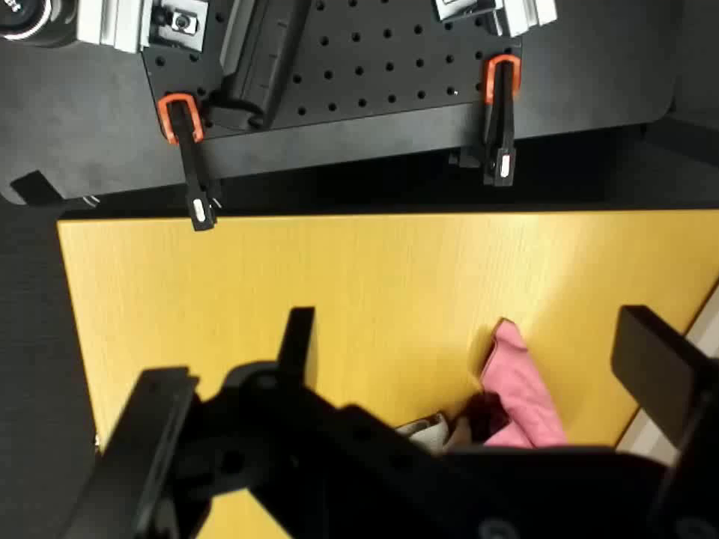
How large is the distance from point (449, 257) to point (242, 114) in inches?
10.23

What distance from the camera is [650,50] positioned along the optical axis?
51.9 centimetres

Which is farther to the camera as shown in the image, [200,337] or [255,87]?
[200,337]

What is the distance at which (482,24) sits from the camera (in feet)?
1.576

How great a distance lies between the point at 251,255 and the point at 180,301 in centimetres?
8.7

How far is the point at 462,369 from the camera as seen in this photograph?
0.647 metres

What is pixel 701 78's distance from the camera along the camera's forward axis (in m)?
1.262

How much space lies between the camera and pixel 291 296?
1.898 feet

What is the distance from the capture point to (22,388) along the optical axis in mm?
1447

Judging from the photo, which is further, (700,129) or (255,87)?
(700,129)

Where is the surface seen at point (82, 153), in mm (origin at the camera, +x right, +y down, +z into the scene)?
(-238, -100, 479)

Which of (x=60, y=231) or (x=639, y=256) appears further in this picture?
(x=639, y=256)

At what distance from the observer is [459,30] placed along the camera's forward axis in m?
0.480

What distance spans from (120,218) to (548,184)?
1.078m

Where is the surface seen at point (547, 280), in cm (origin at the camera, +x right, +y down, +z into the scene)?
(21.2, 1.2, 61.7)

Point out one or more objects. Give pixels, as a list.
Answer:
- towel (428,433)

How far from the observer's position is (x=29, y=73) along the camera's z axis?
0.451m

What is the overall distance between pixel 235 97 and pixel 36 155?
178 millimetres
